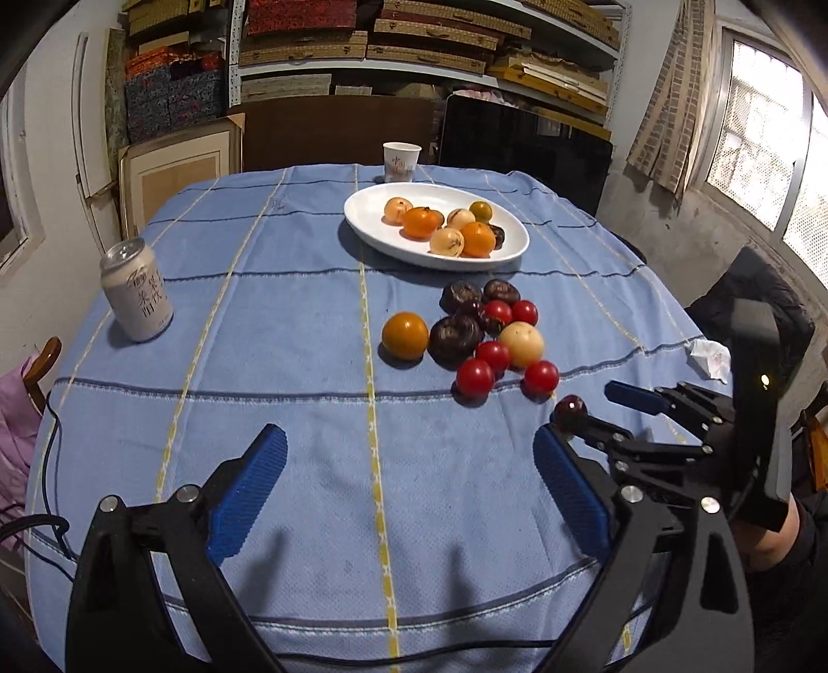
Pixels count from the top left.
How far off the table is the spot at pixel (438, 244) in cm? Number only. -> 3.1
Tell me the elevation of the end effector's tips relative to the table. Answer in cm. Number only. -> 8.3
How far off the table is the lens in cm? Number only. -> 20.0
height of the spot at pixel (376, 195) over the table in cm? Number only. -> 2.4
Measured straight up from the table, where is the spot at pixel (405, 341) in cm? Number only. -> 2.3
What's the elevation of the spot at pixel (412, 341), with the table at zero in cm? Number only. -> 2.3
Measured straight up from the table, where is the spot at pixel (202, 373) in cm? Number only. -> 0.0
